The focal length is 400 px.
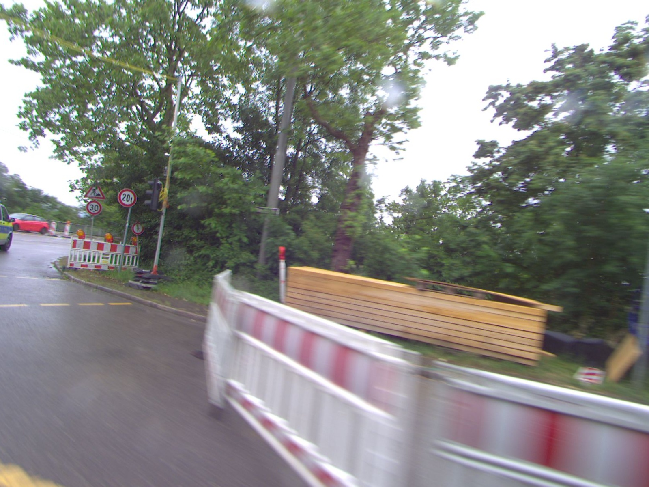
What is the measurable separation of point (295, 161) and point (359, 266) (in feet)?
17.6

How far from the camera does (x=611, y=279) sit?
8.93 meters

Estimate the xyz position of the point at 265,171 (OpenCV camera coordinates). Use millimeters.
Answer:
(-2070, -2438, 14189)

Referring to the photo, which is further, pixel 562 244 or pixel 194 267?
pixel 194 267

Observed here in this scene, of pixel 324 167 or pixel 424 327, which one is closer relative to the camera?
pixel 424 327

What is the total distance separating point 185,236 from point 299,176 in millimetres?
5743

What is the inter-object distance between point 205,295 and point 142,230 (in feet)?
16.2

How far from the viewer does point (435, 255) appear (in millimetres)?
11651

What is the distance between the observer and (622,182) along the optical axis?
7842 mm

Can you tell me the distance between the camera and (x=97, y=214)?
56.1 ft

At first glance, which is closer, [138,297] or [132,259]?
[138,297]

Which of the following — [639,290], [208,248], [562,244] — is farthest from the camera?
[208,248]

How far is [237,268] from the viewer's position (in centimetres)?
1162

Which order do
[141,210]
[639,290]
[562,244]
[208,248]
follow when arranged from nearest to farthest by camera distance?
1. [639,290]
2. [562,244]
3. [208,248]
4. [141,210]

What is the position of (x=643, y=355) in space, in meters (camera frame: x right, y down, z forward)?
(5.22, 1.76, 6.44)

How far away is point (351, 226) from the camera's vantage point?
10.3 meters

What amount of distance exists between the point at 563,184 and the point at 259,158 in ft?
30.6

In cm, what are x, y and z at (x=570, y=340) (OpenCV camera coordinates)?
(511, 194, 821)

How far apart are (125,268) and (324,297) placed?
7.58 m

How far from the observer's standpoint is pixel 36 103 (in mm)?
12484

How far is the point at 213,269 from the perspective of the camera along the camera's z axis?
12.0m

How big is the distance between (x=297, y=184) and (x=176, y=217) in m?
5.53

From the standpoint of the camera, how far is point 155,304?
8.93 m
